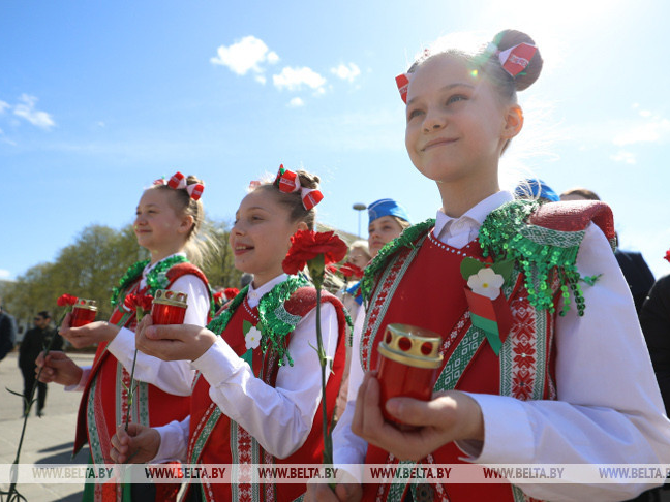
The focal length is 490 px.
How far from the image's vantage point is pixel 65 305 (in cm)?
286

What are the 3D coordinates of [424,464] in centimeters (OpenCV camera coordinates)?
(23, 55, 126)

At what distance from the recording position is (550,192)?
301cm

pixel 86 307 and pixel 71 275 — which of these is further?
pixel 71 275

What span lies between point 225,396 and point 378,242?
310cm

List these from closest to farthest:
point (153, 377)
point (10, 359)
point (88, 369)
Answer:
point (153, 377) → point (88, 369) → point (10, 359)

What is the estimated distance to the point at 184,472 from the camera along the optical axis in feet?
7.89

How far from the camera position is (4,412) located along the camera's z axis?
1005 centimetres

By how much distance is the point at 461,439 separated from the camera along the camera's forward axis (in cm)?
102

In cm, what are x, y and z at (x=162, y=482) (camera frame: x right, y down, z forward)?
(-88, 119, 255)

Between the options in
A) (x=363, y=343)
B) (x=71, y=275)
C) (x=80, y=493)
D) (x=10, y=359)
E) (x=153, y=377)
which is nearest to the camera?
(x=363, y=343)

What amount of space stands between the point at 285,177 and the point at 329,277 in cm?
95

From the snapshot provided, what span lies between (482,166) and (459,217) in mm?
170

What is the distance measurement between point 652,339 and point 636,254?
1477mm

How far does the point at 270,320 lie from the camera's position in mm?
2315

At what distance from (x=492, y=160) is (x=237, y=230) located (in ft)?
4.94

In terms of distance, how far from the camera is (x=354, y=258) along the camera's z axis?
5820mm

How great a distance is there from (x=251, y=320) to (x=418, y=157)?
1.30 m

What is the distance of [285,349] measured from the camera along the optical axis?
226 centimetres

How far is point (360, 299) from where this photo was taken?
14.4 ft

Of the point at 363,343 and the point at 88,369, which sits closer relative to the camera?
the point at 363,343

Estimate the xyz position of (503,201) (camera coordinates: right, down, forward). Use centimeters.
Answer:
(52, -15, 150)

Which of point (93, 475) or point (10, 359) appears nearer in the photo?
point (93, 475)
